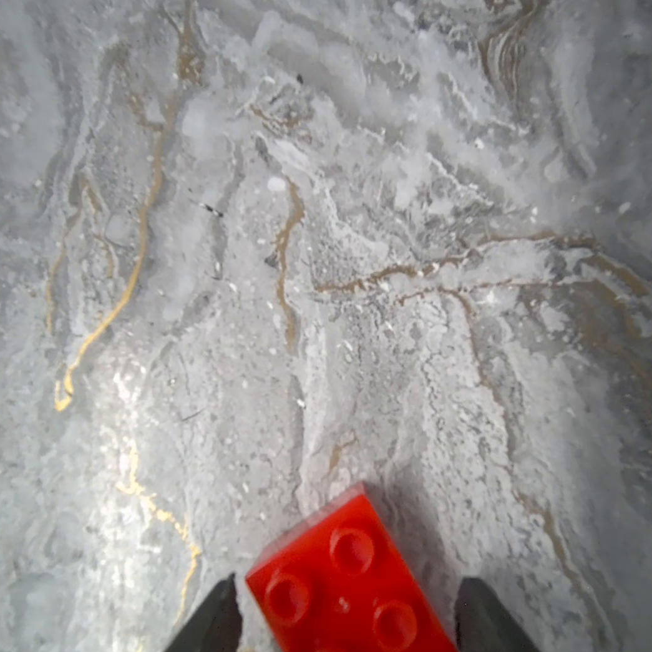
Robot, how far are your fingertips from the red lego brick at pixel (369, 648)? 1.1 cm
